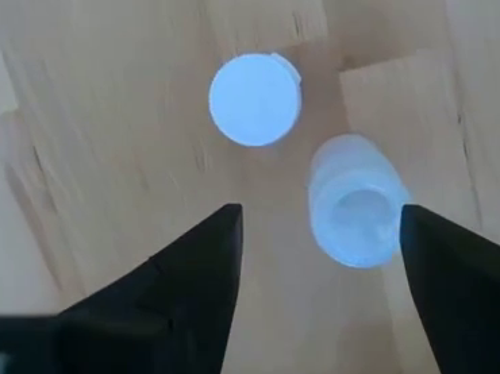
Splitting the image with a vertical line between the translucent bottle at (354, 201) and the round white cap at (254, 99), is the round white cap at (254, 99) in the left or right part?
left

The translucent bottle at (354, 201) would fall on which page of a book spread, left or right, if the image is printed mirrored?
left

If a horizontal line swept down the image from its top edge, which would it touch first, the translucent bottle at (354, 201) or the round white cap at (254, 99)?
the round white cap

